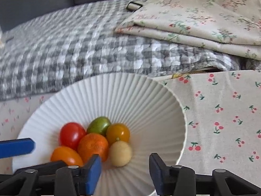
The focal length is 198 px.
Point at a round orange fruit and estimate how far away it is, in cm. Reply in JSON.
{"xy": [93, 146], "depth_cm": 21.6}
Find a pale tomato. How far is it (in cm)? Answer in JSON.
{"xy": [120, 153], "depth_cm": 20.7}
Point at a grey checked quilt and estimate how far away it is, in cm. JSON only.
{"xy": [77, 54], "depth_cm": 36.7}
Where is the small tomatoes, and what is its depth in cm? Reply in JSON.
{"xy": [71, 135], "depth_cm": 23.0}
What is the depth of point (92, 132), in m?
0.240
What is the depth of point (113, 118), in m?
0.270
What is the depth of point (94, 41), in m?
0.378
